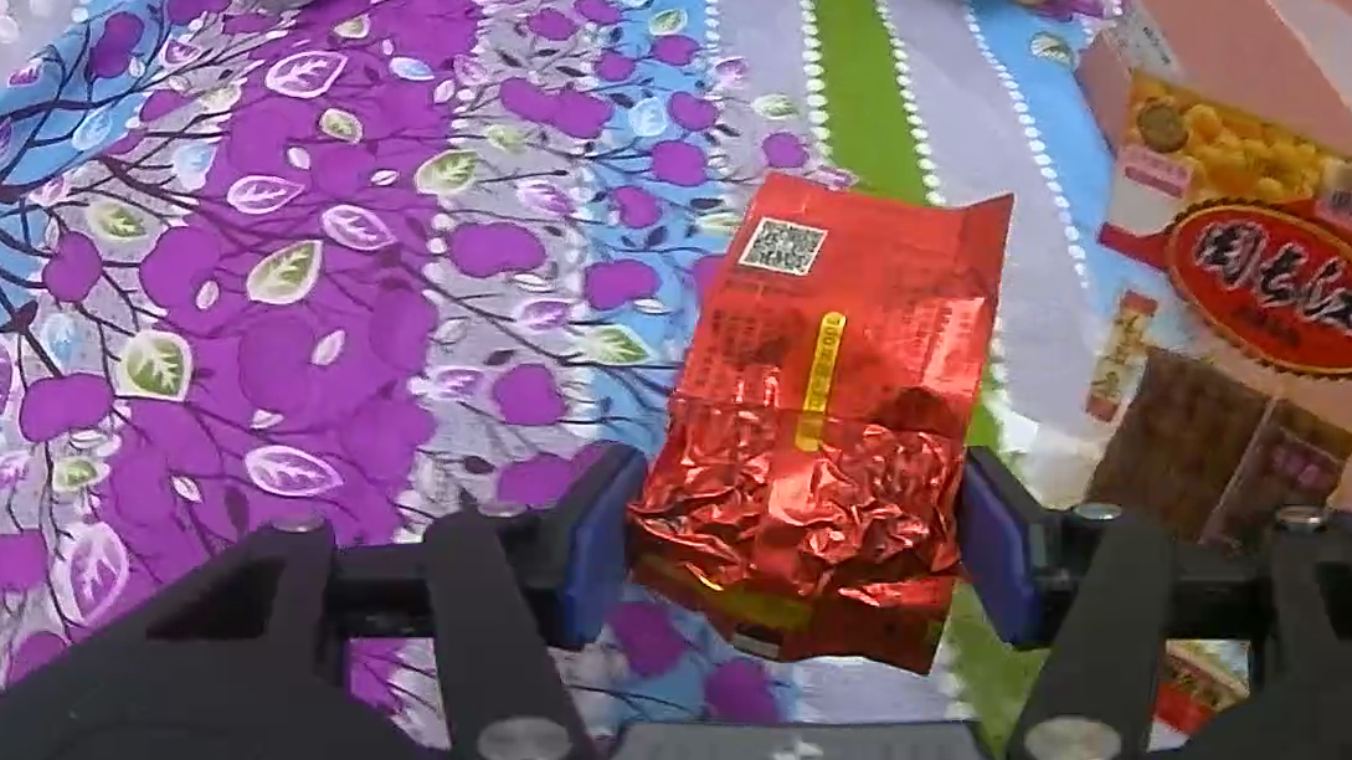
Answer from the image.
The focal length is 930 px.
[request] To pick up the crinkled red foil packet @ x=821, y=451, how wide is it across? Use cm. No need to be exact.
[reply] About 5 cm.
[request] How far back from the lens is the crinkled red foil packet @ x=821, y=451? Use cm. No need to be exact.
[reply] About 14 cm.
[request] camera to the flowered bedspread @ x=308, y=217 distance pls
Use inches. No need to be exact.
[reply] About 10 in.
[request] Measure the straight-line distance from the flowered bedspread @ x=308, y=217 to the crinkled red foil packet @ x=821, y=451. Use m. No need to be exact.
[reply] About 0.18 m.
